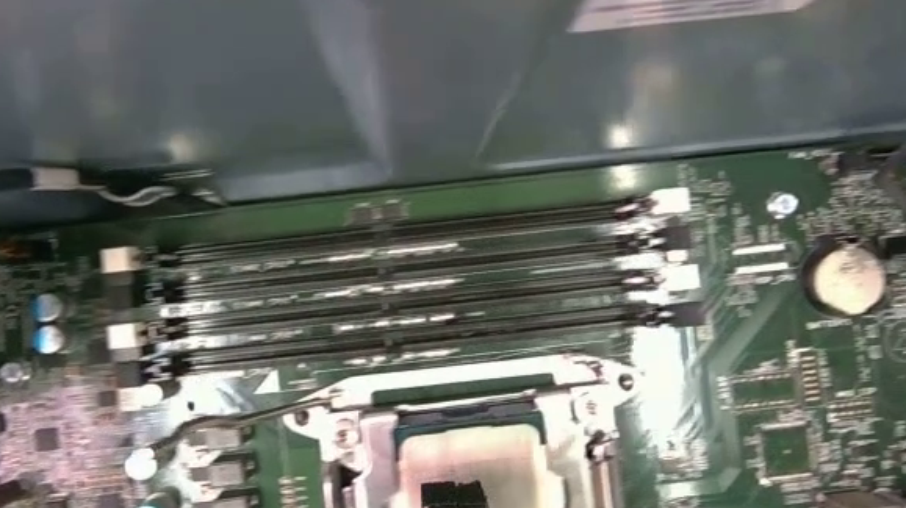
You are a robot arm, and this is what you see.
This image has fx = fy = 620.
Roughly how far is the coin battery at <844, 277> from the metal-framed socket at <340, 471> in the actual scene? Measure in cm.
15.4 cm

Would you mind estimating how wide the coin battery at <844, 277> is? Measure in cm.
2.3 cm

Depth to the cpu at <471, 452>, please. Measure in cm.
17.1 cm

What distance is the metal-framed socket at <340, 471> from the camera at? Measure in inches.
6.9 in

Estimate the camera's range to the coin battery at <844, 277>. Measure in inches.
6.9 in

